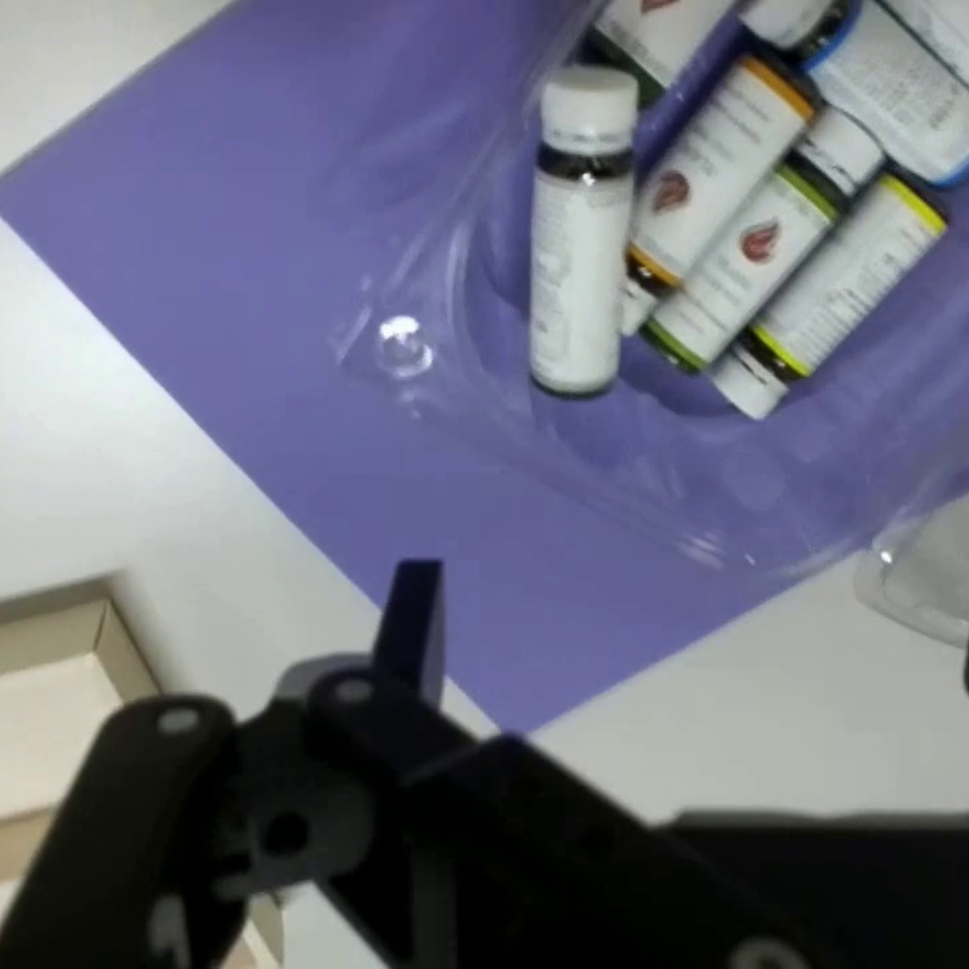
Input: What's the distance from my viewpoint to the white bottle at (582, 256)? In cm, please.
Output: 24 cm
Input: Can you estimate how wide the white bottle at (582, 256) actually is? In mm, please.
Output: 23 mm
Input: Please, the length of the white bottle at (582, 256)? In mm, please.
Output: 81 mm
